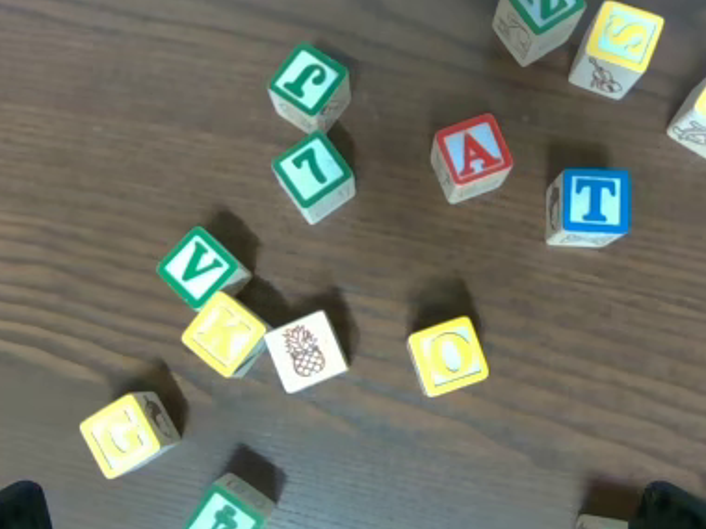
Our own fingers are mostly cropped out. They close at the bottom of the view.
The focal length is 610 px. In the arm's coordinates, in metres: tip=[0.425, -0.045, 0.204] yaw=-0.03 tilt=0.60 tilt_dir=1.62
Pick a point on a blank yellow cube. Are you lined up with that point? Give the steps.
Blank yellow cube: at (130, 433)
Going straight down, the gripper lands at: (353, 433)
Error right in the picture ~ -0.103 m
Error up in the picture ~ 0.000 m
Picture right, in the arm's axes = (cos(yaw), sin(yaw)) = (cos(-0.03), sin(-0.03)) = (1.000, -0.030)
Picture up, in the arm's axes = (-sin(yaw), cos(yaw)) = (0.030, 1.000)
Move = error right * picture right + error up * picture up = -0.103 * (1.000, -0.030) + 0.000 * (0.030, 1.000) = (-0.103, 0.003) m
Goal = tip + move = (0.425, -0.045) + (-0.103, 0.003) = (0.322, -0.042) m
Length of the move = sqrt((-0.103)**2 + 0.003**2) = 0.103 m
Lined up (within 0.02 m)? 0.103 >= 0.02, so no
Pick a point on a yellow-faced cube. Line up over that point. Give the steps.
Yellow-faced cube: at (444, 348)
Going straight down, the gripper lands at: (353, 433)
Error right in the picture ~ 0.042 m
Error up in the picture ~ 0.041 m
Picture right, in the arm's axes = (cos(yaw), sin(yaw)) = (cos(-0.03), sin(-0.03)) = (1.000, -0.030)
Picture up, in the arm's axes = (-sin(yaw), cos(yaw)) = (0.030, 1.000)
Move = error right * picture right + error up * picture up = 0.042 * (1.000, -0.030) + 0.041 * (0.030, 1.000) = (0.043, 0.040) m
Goal = tip + move = (0.425, -0.045) + (0.043, 0.040) = (0.468, -0.005) m
Length of the move = sqrt(0.043**2 + 0.040**2) = 0.059 m
Lined up before the move (within 0.02 m)? 0.059 >= 0.02, so no
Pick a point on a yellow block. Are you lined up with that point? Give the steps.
Yellow block: at (625, 26)
Going straight down, the gripper lands at: (353, 433)
Error right in the picture ~ 0.129 m
Error up in the picture ~ 0.195 m
Picture right, in the arm's axes = (cos(yaw), sin(yaw)) = (cos(-0.03), sin(-0.03)) = (1.000, -0.030)
Picture up, in the arm's axes = (-sin(yaw), cos(yaw)) = (0.030, 1.000)
Move = error right * picture right + error up * picture up = 0.129 * (1.000, -0.030) + 0.195 * (0.030, 1.000) = (0.135, 0.191) m
Goal = tip + move = (0.425, -0.045) + (0.135, 0.191) = (0.560, 0.146) m
Length of the move = sqrt(0.135**2 + 0.191**2) = 0.234 m
Lined up (within 0.02 m)? 0.234 >= 0.02, so no
